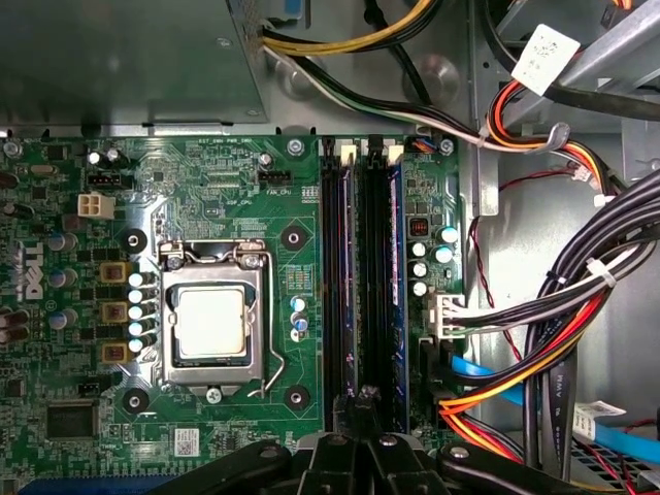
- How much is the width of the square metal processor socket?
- Approx. 1.2 inches
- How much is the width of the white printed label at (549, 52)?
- Approx. 0.5 inches
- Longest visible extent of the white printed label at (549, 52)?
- Approx. 0.8 inches
